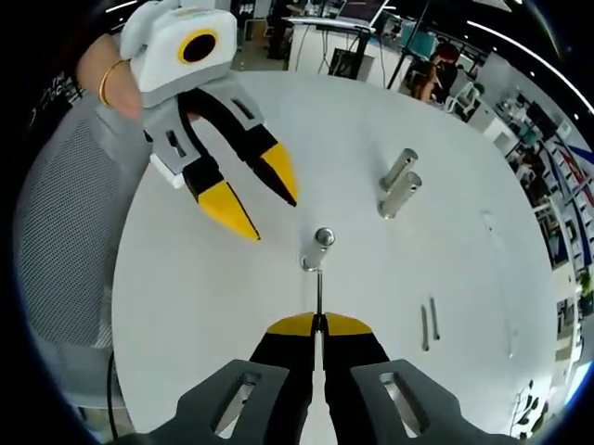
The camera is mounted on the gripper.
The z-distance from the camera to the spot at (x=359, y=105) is 35.3 centimetres.
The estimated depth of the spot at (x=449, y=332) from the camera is 16.5 centimetres.
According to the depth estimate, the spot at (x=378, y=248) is 20.1 centimetres from the camera.
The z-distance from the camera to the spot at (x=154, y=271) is 14.9 centimetres.
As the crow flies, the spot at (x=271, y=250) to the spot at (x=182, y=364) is 14.4 centimetres.
